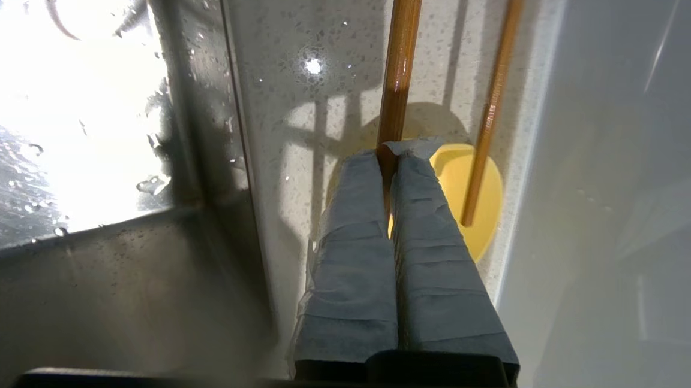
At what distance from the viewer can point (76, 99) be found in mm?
347

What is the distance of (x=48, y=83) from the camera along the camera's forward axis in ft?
1.10

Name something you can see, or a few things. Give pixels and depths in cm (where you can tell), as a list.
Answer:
- yellow bowl (489, 203)
- counter (298, 92): 21.2 cm

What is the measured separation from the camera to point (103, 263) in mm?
378

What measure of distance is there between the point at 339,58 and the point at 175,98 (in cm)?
23.4

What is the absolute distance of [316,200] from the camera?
0.25 meters

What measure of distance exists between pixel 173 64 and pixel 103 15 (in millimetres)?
66

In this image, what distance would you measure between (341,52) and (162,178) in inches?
10.85

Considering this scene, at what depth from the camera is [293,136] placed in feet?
0.73

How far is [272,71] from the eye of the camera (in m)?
0.20

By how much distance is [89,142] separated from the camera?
0.36m

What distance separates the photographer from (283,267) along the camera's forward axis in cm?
26.2

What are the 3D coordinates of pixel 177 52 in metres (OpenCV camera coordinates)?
(-0.162, -0.136, 0.363)

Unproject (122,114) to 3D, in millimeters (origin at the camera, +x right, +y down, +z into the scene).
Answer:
(-216, -77, 366)

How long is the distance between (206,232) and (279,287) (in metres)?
0.18

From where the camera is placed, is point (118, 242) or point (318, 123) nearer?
point (318, 123)

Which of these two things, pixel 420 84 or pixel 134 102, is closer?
pixel 420 84
